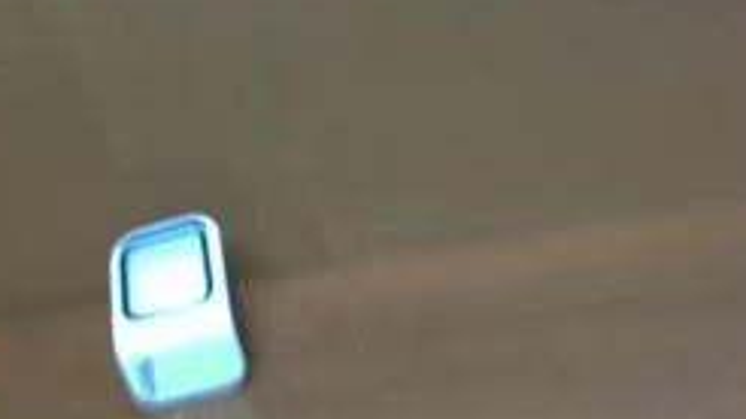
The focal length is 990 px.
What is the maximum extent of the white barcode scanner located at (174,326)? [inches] ~5.5in.
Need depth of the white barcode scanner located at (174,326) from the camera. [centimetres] ~71.1cm.
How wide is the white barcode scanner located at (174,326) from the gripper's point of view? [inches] ~3.5in.
